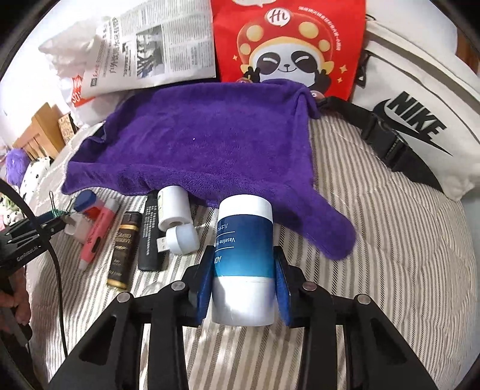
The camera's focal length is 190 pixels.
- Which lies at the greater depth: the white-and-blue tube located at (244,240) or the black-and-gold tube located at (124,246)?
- the black-and-gold tube
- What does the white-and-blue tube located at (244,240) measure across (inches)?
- 1.3 in
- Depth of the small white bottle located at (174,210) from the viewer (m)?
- 0.137 m
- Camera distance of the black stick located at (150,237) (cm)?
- 14.3 cm
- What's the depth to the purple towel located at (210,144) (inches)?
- 8.4 in
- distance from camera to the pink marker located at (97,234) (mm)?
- 148 mm
